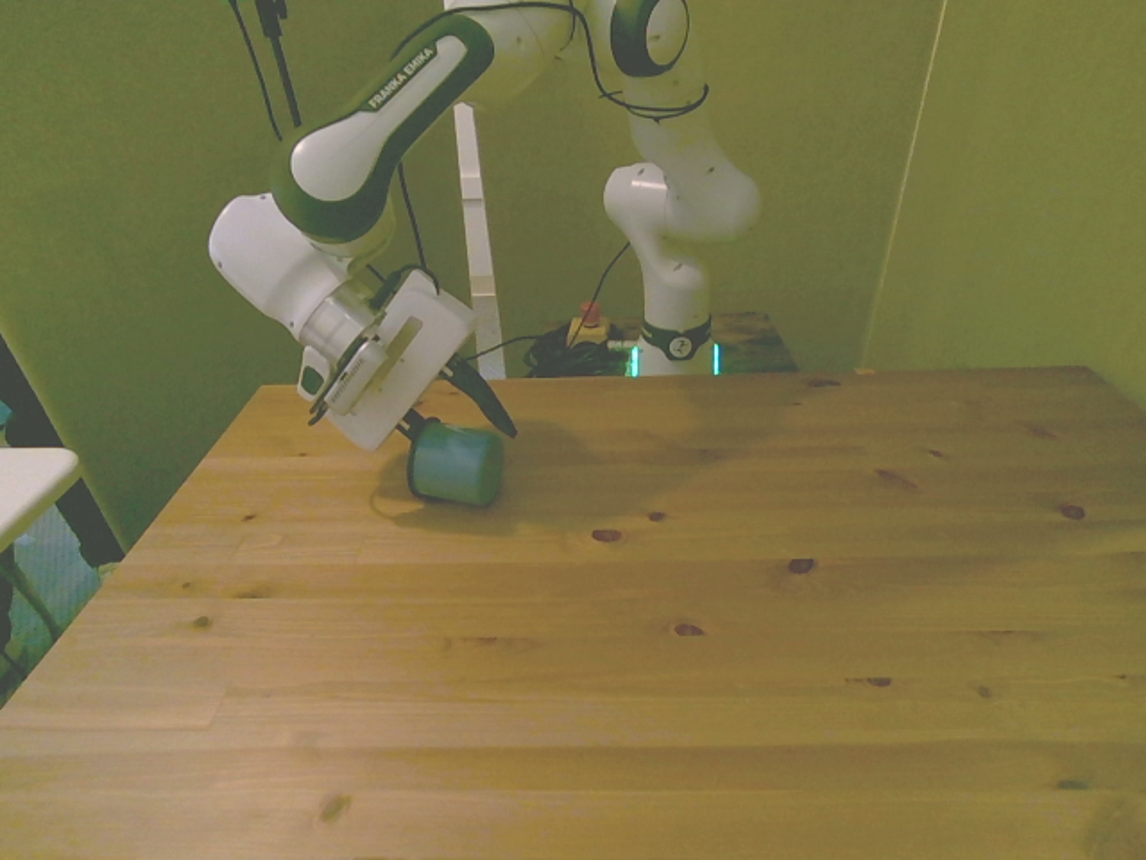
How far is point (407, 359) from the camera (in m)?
0.696
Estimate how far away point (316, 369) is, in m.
0.705
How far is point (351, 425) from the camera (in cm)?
74.8
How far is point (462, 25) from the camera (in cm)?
64.8
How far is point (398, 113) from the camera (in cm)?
61.8
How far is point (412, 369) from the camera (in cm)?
70.0
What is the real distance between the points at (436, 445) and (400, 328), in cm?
13.2
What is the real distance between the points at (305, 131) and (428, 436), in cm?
31.0
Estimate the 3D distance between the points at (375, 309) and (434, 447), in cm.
15.5
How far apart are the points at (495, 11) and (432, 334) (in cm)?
32.1
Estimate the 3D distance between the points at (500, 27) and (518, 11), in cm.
2.9
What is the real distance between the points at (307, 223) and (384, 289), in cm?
9.9
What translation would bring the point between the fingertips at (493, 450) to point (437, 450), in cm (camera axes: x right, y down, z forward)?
-5.9, 0.0, 0.3
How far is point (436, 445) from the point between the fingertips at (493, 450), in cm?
6.1
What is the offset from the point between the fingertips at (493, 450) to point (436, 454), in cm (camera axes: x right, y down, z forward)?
-6.2, 0.4, 0.5
